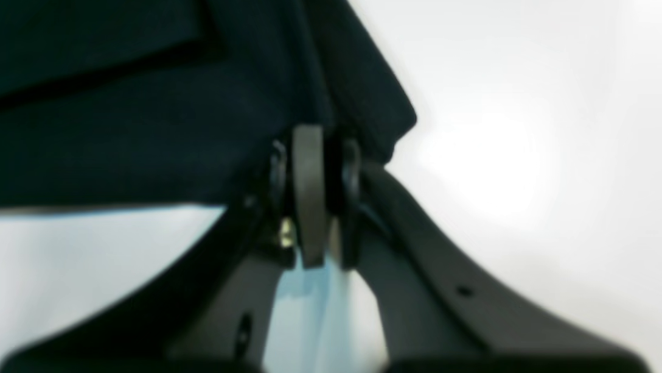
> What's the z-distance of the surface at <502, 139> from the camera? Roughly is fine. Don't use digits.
one hundred eighteen millimetres
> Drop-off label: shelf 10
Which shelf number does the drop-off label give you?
The drop-off label gives shelf 10.
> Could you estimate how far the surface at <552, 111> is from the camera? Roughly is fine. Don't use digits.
one hundred seventeen millimetres
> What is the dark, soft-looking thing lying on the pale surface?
It looks like a piece of dark fabric, possibly a folded garment.
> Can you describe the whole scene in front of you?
A dark, folded piece of cloth lies on a plain white surface, filling the upper left of the view. Dark gripper fingers come up from the bottom and meet at the edge of the cloth. The image is rather blurry, and the right side is mostly empty white surface.
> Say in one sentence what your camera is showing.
A gripper is reaching toward the edge of a dark piece of cloth that rests on a white surface.
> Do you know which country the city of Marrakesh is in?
Marrakesh is in Morocco.
